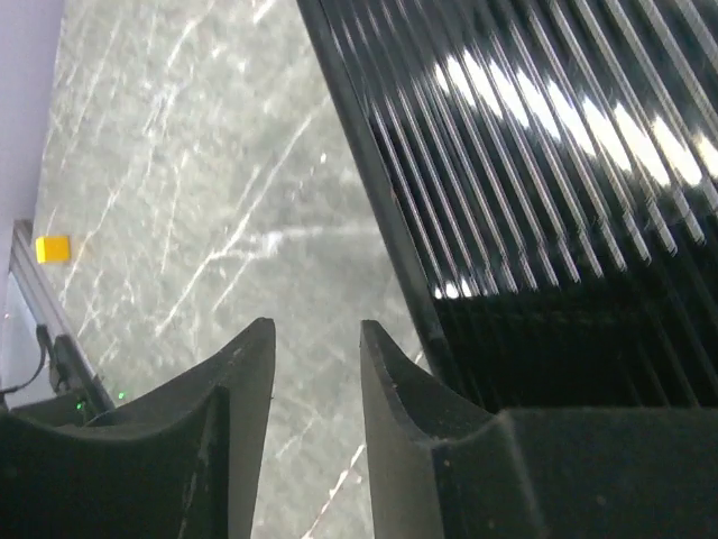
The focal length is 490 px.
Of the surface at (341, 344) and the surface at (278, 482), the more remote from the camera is the surface at (278, 482).
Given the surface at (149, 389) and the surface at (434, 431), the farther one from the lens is the surface at (149, 389).
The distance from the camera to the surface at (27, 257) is 58.8 centimetres.
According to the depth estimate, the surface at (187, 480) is 6.7 centimetres from the camera.
